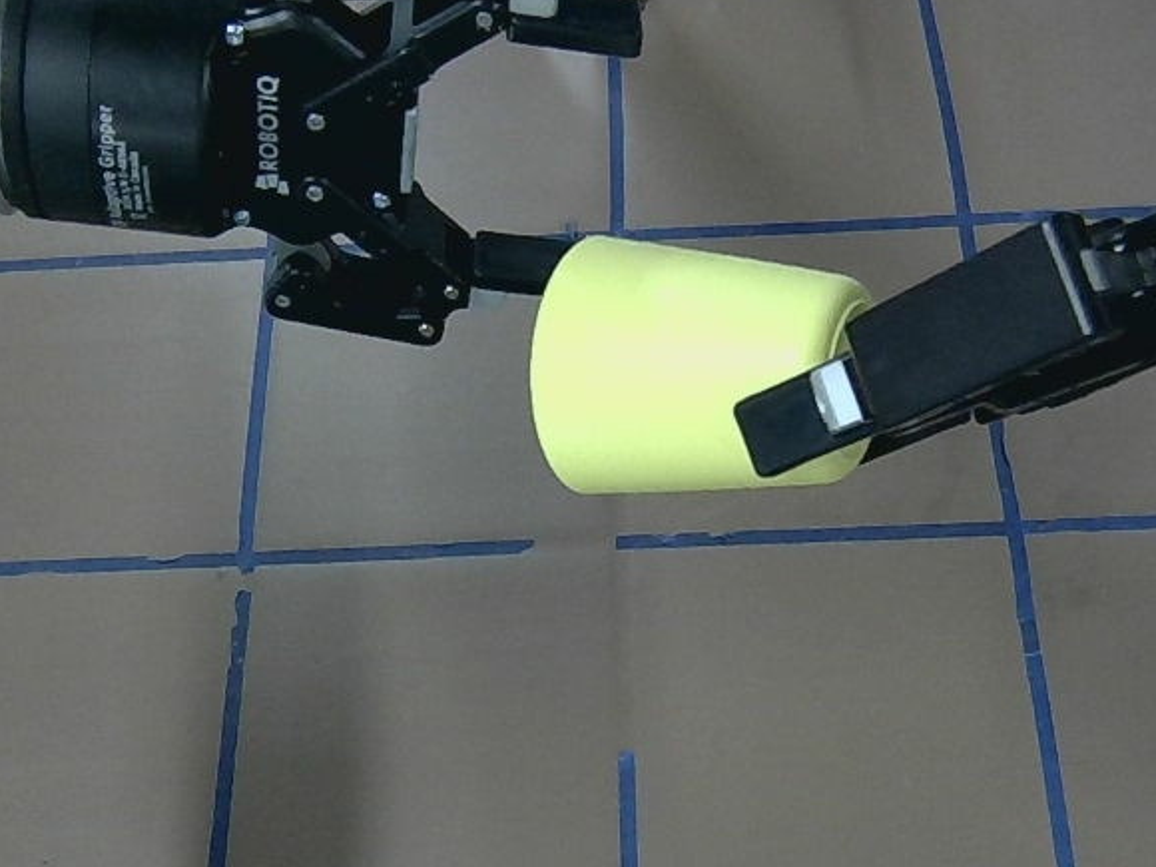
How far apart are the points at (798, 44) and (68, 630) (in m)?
0.669
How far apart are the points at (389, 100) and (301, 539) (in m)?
0.536
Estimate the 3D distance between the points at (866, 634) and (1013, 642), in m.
0.088
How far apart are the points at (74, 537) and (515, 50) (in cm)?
48.8
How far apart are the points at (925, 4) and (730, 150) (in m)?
0.199
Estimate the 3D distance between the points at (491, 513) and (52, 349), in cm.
34.1
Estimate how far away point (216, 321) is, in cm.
97.4
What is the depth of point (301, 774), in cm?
83.1
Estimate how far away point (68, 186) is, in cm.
38.8
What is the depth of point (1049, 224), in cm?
29.3
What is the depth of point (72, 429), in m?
0.943
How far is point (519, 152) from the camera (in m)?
1.021
